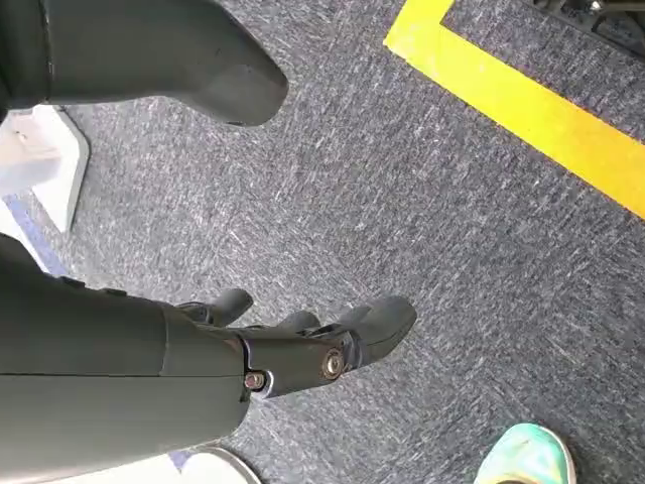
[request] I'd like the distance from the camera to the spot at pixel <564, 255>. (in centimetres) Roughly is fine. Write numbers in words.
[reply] fifty-five centimetres
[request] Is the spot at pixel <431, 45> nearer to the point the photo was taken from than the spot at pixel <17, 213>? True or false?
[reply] true
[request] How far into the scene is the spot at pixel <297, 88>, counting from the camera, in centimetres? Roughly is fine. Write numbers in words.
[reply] seventy-one centimetres
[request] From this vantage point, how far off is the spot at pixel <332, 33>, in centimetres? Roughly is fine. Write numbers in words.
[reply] sixty-six centimetres
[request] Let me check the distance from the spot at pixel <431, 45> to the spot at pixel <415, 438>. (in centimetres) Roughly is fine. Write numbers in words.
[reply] fifty-nine centimetres
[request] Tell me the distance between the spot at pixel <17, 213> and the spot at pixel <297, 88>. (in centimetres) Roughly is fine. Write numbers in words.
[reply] one hundred fourteen centimetres
